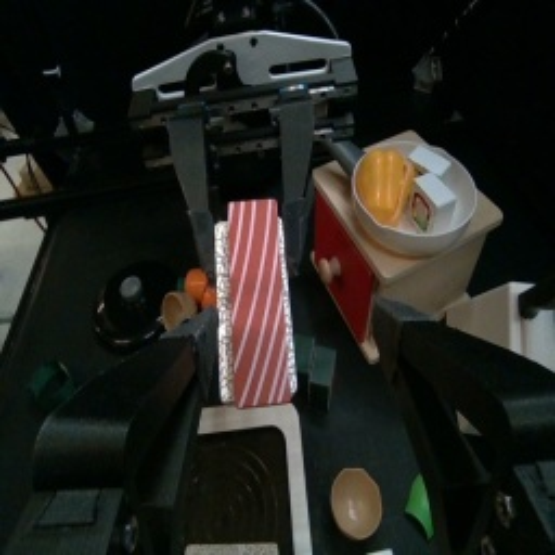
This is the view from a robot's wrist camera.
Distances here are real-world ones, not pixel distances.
How long would a straight line from the spot at pixel (263, 454) to the spot at pixel (85, 467) be?
26.5 cm
please estimate depth for the spot at pixel (237, 473)
30.6 cm
Estimate the camera's range to the spot at pixel (263, 454).
31.6 cm
Which is the far one, the spot at pixel (100, 399) or the spot at pixel (317, 436)?
The spot at pixel (317, 436)
How far does the camera sit from the spot at pixel (354, 480)?
30.3 cm
Depth reading at the spot at pixel (85, 467)?
7.0 cm
What's the camera's distance to the spot at pixel (170, 187)?
63.8 cm
